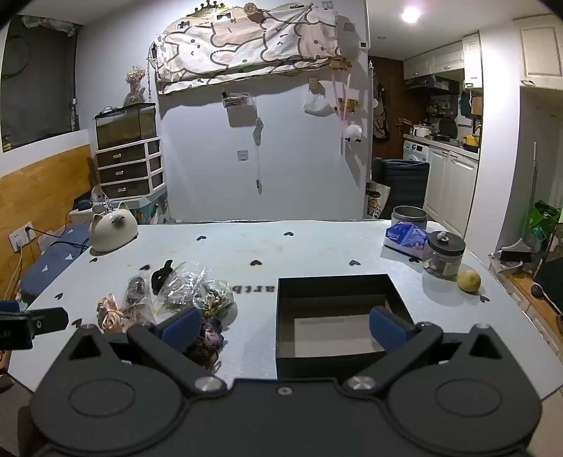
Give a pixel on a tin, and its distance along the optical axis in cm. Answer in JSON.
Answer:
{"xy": [410, 216], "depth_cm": 70.5}

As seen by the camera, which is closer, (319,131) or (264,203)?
(319,131)

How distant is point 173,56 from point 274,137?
2.400 feet

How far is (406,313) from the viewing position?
351 millimetres

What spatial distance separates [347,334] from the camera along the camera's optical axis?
0.403 metres

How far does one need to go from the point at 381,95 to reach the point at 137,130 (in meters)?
2.972

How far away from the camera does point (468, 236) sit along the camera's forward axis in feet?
5.911

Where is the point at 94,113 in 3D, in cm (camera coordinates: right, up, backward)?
(-119.2, 81.1, -114.5)

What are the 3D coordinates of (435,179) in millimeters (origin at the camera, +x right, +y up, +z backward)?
(1529, 660, -2328)

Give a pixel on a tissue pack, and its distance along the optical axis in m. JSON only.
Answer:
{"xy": [405, 236], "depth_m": 0.618}

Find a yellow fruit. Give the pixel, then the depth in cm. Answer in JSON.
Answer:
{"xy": [469, 281], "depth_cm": 46.2}

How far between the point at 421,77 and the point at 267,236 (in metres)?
2.925

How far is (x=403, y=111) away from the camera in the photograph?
2.879 m

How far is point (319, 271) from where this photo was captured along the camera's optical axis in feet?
1.898

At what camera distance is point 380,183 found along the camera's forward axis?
141.9cm

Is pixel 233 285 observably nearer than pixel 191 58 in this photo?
Yes

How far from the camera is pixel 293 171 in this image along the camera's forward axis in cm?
134.7

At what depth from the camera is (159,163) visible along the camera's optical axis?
4.217ft

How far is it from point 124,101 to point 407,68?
3178 millimetres

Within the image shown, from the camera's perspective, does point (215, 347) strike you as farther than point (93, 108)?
No

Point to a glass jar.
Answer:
[444,255]
